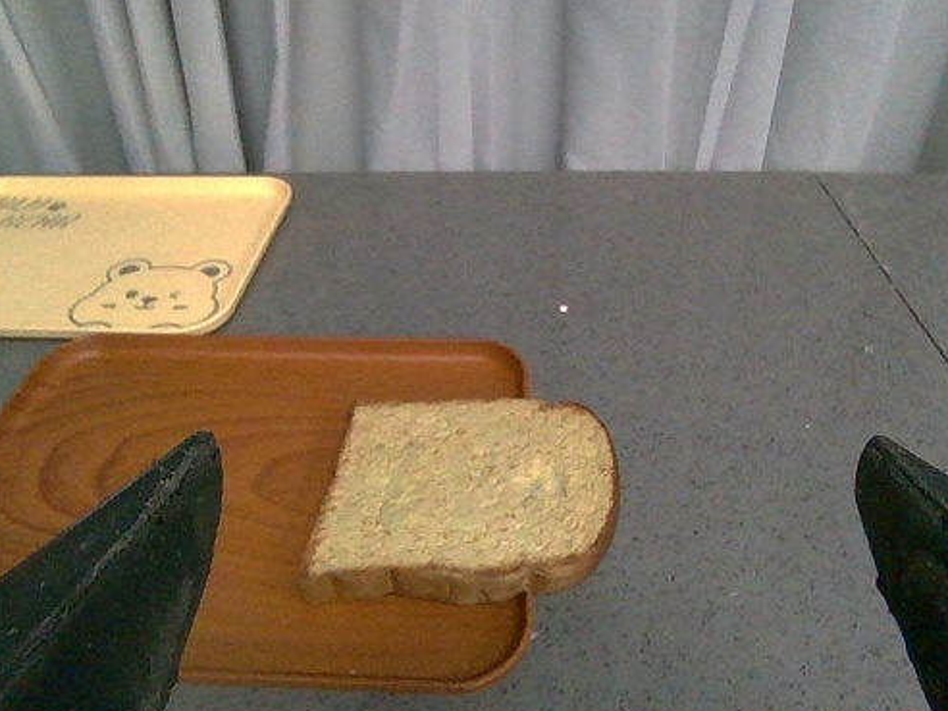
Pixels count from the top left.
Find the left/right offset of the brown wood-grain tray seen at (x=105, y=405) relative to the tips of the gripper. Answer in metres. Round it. Should be 0.23 m to the left.
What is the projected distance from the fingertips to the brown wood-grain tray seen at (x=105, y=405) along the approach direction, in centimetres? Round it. Roughly 28 cm.
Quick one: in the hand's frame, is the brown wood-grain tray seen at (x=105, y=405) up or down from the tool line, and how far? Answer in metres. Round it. It's 0.22 m down.
